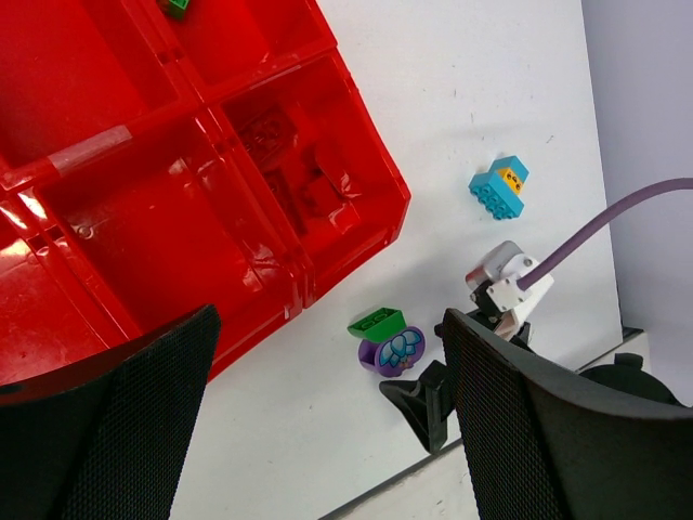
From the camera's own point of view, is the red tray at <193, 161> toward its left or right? left
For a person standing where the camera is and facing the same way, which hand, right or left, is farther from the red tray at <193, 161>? right
